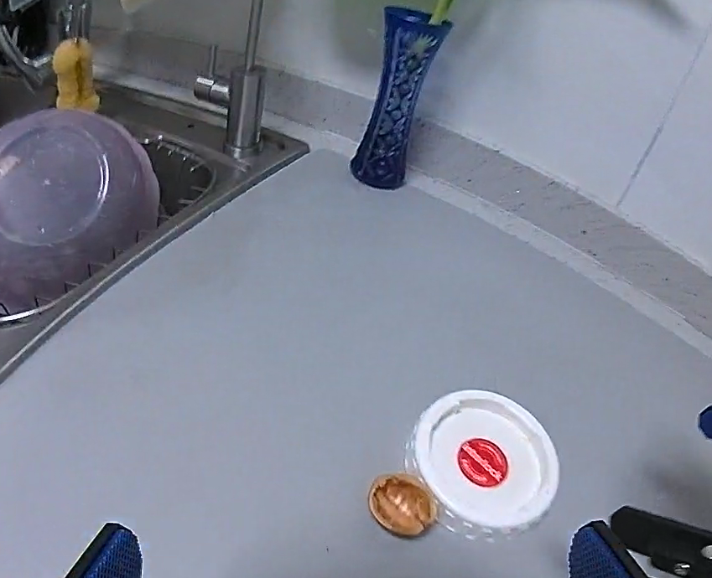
What's the camera depth reading for the spot at pixel [67, 174]? A rough figure will do.
365 millimeters
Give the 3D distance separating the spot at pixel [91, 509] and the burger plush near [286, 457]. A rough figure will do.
no burger plush in view
How far off is the purple bowl from whoever took this picture? A rough figure will do.
355 millimeters
